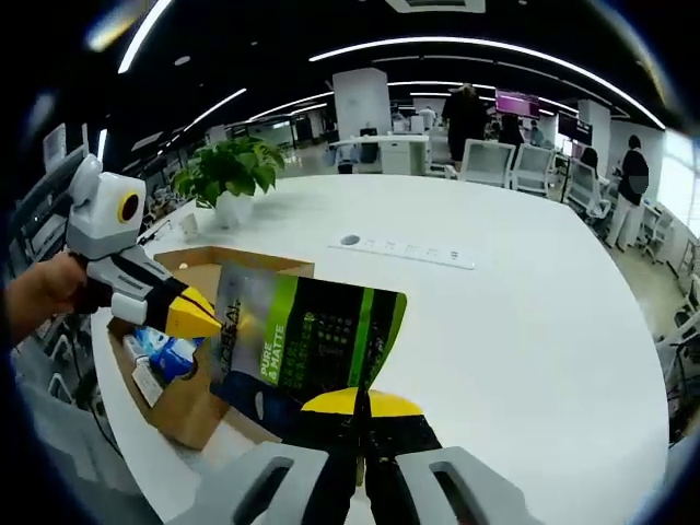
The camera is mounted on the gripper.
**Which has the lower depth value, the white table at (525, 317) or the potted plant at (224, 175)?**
white table

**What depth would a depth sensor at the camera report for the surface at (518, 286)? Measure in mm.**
322

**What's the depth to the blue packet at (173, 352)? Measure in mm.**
205

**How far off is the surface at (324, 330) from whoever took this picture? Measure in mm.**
133

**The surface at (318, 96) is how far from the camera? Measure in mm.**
4345

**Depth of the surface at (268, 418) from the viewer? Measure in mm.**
137

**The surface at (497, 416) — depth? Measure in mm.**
179

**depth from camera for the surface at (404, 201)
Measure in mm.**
644

